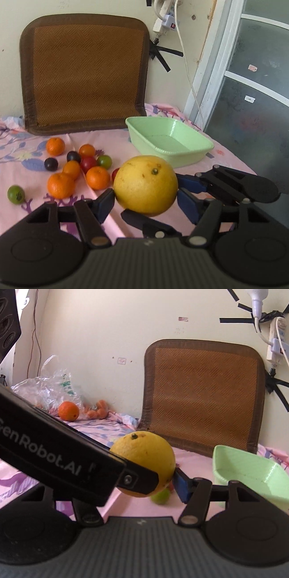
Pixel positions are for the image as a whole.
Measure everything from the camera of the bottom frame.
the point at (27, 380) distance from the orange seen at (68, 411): 24.1 cm
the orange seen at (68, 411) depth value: 46.6 cm
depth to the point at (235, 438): 44.9 cm
